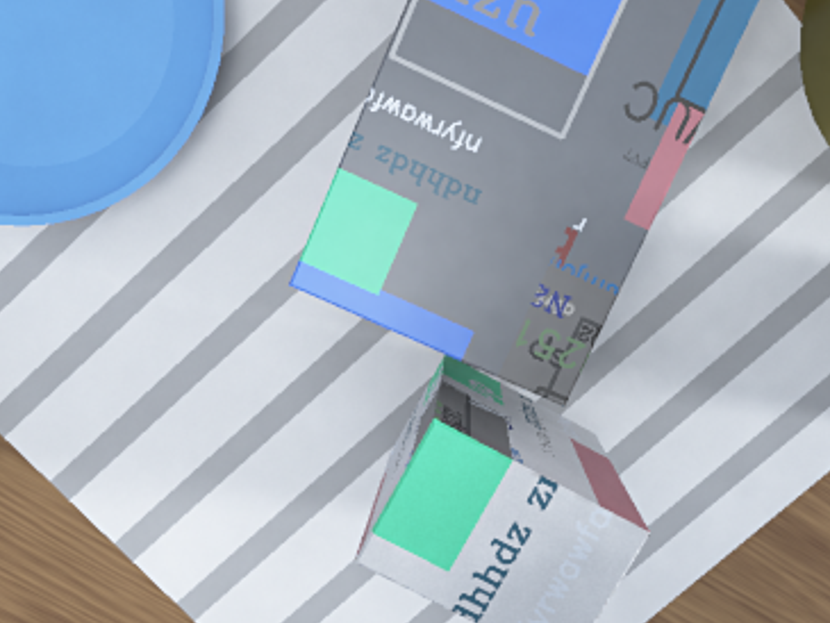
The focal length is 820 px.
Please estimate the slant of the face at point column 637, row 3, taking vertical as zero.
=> 90 degrees.
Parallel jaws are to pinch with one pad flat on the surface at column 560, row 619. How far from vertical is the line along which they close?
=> 0 degrees.
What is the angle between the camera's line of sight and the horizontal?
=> 82 degrees.
